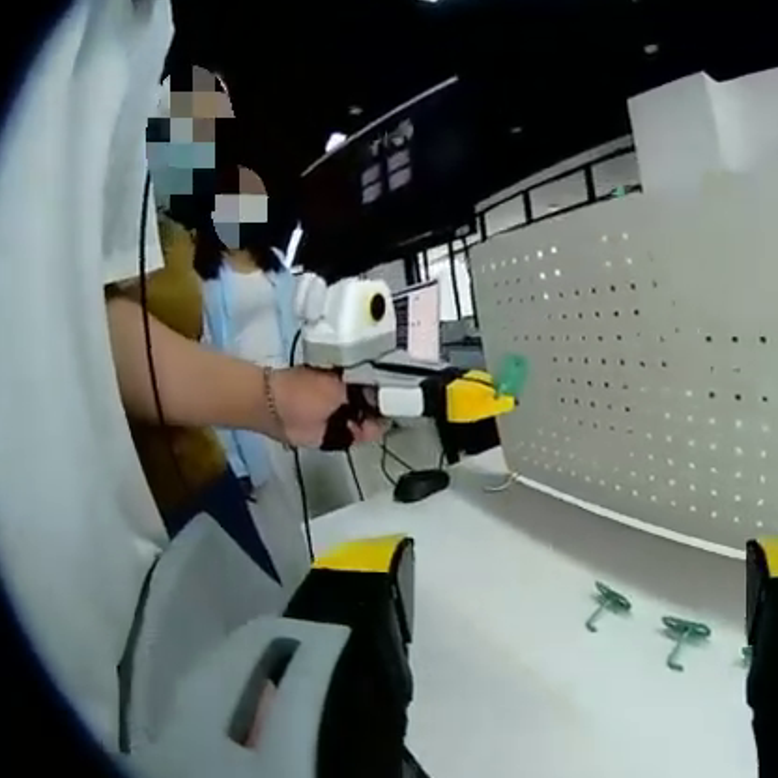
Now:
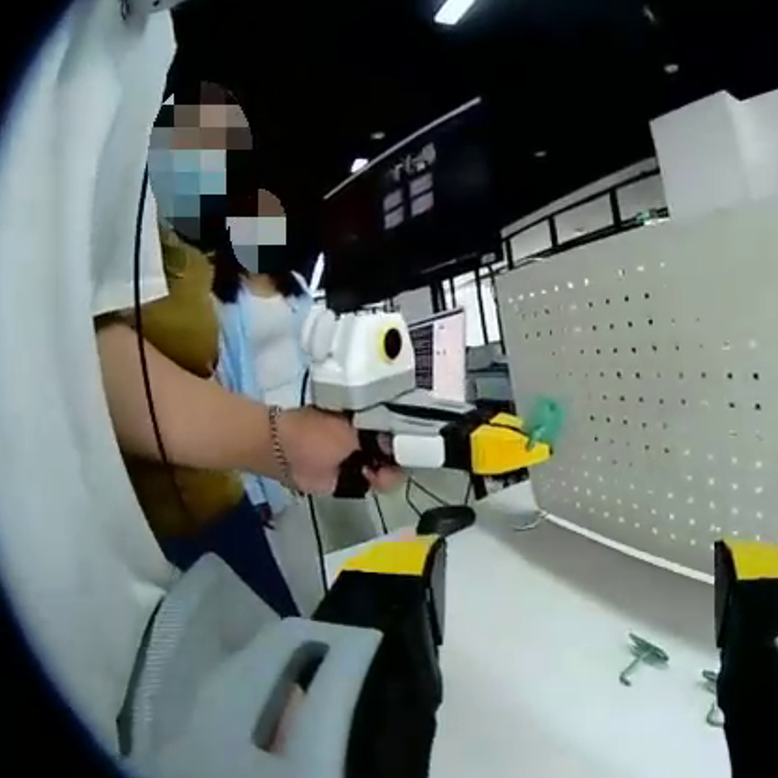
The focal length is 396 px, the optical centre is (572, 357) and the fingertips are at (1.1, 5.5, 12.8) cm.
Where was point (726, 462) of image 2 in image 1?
[702, 423]
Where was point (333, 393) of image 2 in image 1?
[325, 352]
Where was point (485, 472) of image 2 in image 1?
[459, 422]
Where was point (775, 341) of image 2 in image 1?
[746, 308]
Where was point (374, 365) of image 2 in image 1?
[362, 327]
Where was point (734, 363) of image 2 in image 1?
[706, 329]
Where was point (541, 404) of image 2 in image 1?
[508, 360]
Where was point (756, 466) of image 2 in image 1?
[734, 427]
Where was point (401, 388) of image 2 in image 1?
[384, 348]
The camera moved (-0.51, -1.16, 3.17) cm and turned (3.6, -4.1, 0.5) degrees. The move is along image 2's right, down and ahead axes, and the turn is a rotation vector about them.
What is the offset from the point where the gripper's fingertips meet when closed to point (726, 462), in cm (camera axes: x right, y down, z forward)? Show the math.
In image 1: (702, 423)
Lens distortion: too large to triangulate
Estimated depth ≈ 33.2 cm
Right of the camera ≈ 14.0 cm
Down from the camera ≈ 9.6 cm
From the fingertips = (right, down, depth) − fingertips = (14.0, 9.6, 33.2) − (1.1, 5.5, 12.8) = (12.9, 4.1, 20.4) cm
If I closed now, would that point be between the fingertips? no
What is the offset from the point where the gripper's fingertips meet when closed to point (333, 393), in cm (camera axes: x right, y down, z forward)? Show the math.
In image 1: (325, 352)
Lens distortion: too large to triangulate
Estimated depth ≈ 23.5 cm
Right of the camera ≈ -16.3 cm
Down from the camera ≈ 2.5 cm
From the fingertips = (right, down, depth) − fingertips = (-16.3, 2.5, 23.5) − (1.1, 5.5, 12.8) = (-17.4, -3.0, 10.7) cm
If I closed now, would that point be between the fingertips? no
